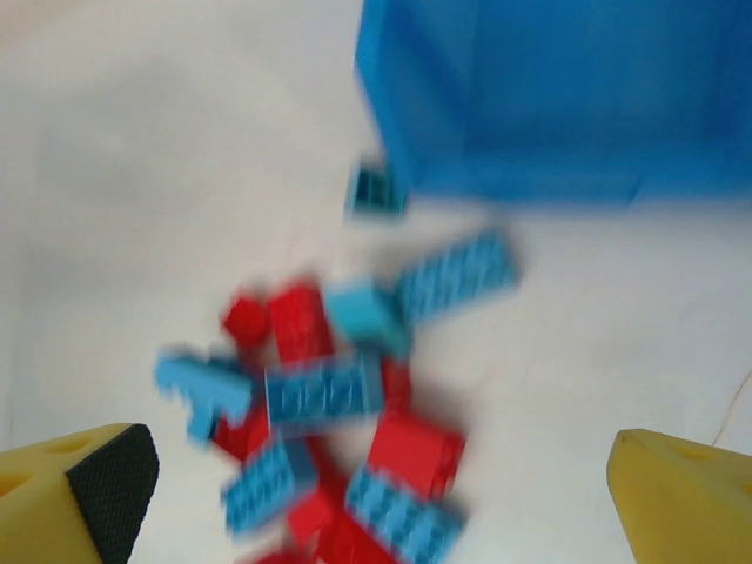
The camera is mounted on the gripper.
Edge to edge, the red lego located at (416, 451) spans 48 mm.
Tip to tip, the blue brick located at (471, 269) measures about 68 mm.
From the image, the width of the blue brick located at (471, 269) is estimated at 33 mm.
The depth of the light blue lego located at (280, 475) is 257 mm.
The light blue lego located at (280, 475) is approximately 34 mm in width.
